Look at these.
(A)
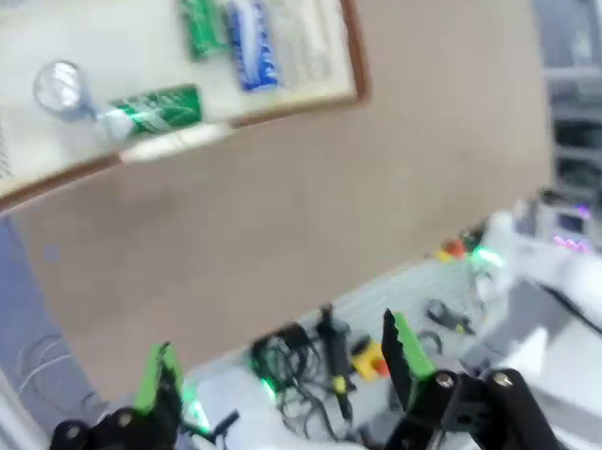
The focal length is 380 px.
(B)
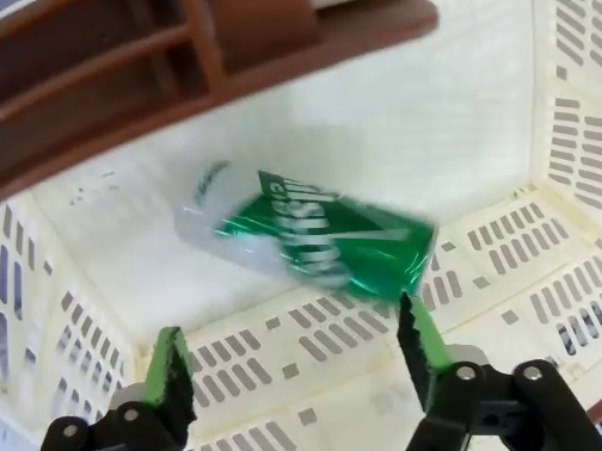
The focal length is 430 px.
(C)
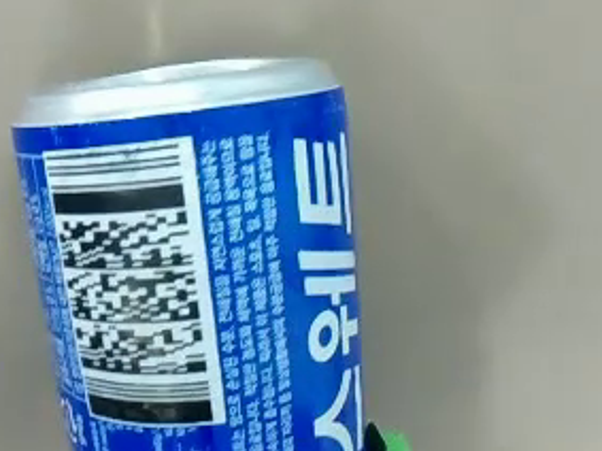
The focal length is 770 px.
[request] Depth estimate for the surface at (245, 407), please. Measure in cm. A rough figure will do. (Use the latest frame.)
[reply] Around 11cm
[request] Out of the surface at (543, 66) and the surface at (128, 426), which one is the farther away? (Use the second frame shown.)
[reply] The surface at (543, 66)
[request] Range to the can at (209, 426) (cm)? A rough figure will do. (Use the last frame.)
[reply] Around 11cm
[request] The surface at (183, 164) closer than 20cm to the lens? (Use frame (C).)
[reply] Yes
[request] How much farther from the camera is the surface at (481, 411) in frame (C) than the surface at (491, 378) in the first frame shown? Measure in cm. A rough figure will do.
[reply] 8cm
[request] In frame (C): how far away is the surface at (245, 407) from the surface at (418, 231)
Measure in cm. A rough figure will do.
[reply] Around 7cm
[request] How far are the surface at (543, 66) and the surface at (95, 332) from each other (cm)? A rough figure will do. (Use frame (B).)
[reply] Around 37cm
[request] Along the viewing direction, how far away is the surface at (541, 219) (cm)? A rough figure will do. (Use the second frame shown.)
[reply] Around 32cm
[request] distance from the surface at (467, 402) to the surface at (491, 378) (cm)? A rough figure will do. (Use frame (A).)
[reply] Around 1cm
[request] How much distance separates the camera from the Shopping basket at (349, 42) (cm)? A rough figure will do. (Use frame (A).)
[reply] Around 34cm
